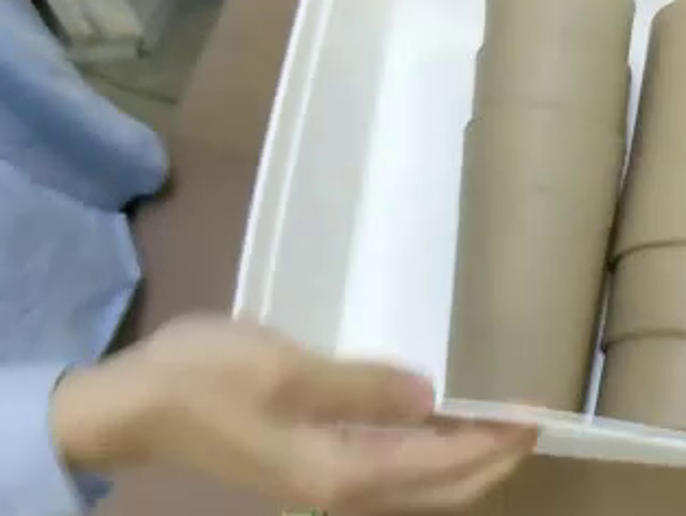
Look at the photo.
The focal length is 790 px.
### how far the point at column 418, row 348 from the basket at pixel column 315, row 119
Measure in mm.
~127 mm

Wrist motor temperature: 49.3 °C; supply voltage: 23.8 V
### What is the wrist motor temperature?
The wrist motor temperature is 49.3 °C.

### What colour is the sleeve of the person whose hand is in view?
The sleeve is light blue.

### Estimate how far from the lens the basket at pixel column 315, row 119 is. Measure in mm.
~374 mm

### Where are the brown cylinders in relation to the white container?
The brown cylinders are in the white container.

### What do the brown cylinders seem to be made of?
Cardboard or thick paper

